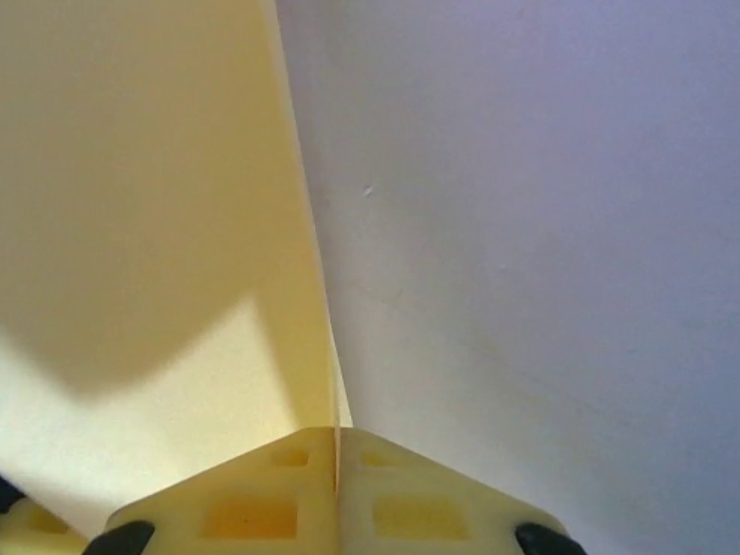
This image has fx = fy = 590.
I want to know how far the paper at (x=107, y=231) is from the spot at (x=228, y=489). [centimeters] A rough figure will do.
=> approx. 5 cm
I want to know how far the spot at (x=123, y=45) is from the spot at (x=458, y=108). [centimeters] A rough figure will do.
=> approx. 5 cm
I want to know how far the spot at (x=671, y=254) is from the spot at (x=15, y=470). [centimeters] A rough figure will do.
=> approx. 13 cm
I want to know how far the spot at (x=593, y=117) is from the spot at (x=406, y=38). [centimeters] A rough figure will do.
=> approx. 3 cm
Depth of the spot at (x=406, y=38) from the viewer, in centimeters? A rough figure will do.
=> approx. 8 cm
From the camera's point of view, is the spot at (x=593, y=117) more than 3 cm away? True or false?
=> true
What's the z-distance of the spot at (x=123, y=45) from the camera, in centimeters? A rough figure will do.
=> approx. 9 cm
